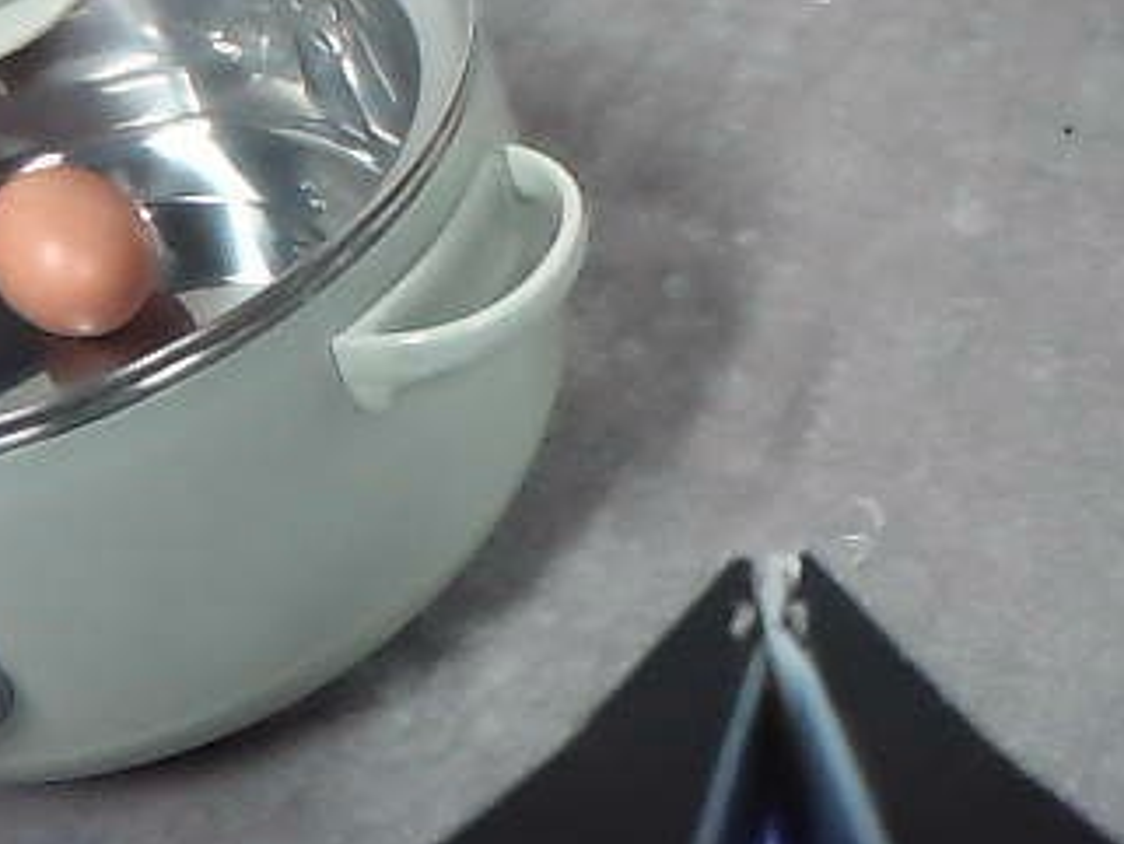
Input: Cropping away the half of the image with the part of the pot at column 155, row 474, which half would be kept, left or right?
a. left
b. right
Output: b
Input: Between the pot at column 155, row 474 and the image centre, which has the larger pixel x-coordinate, the centre or the object?
a. the centre
b. the object
Output: a
